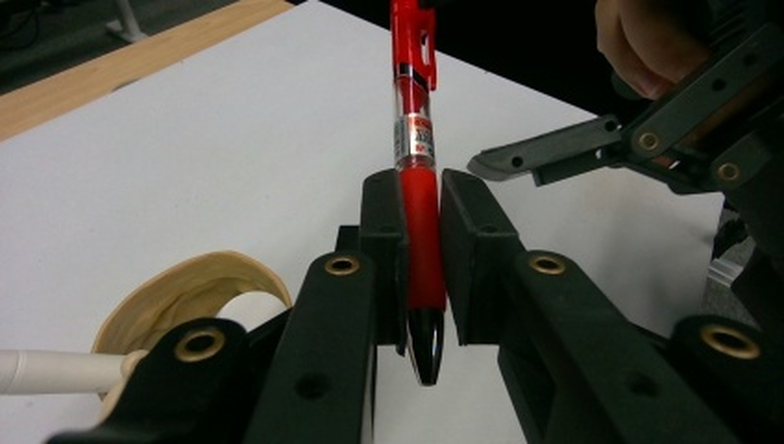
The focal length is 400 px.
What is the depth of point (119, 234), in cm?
27.4
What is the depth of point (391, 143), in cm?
34.9
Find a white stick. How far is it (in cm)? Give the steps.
Location: (56, 369)
Edge pixels: (68, 352), (68, 393)
Apparent span = 393 − 352 = 41 px
True span ≈ 1.3 cm
Distance = focal length × true span / apparent span = 400 × 1.3 / 41 = 12.7 cm
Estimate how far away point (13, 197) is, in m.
0.286
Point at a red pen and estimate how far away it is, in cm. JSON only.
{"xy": [418, 195], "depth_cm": 10.4}
